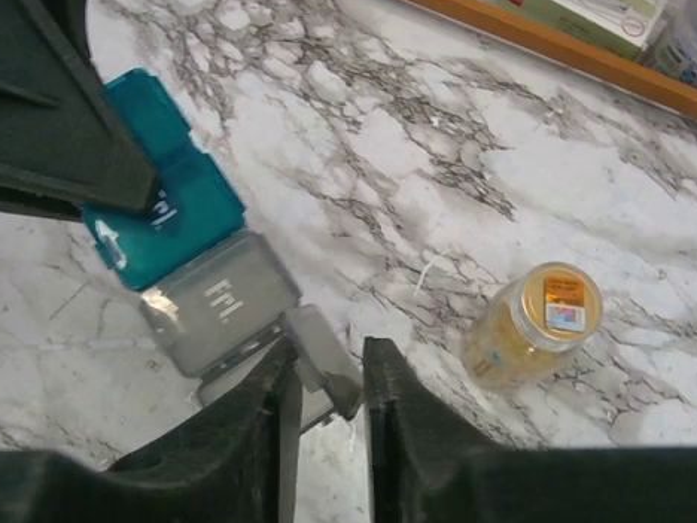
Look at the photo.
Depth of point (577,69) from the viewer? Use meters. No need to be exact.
Around 0.43 m.
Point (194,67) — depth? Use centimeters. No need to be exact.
Around 42 cm.
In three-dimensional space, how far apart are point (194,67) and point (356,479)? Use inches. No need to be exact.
Around 12 in.
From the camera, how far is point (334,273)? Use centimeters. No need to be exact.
Around 37 cm.
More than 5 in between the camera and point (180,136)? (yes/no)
Yes.
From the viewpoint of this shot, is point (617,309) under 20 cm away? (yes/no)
No.
